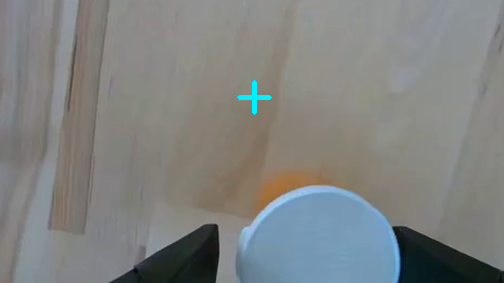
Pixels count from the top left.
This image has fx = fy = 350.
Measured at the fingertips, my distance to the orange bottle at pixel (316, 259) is 1 centimeter.
